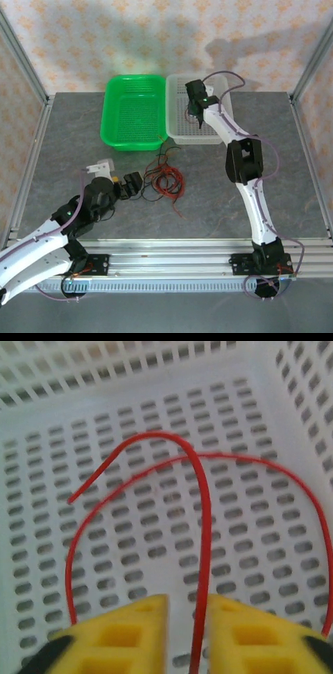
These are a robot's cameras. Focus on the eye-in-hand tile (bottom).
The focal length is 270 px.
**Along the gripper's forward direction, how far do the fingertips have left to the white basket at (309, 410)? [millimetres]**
I'd say 89 mm.

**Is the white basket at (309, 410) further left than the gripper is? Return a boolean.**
false

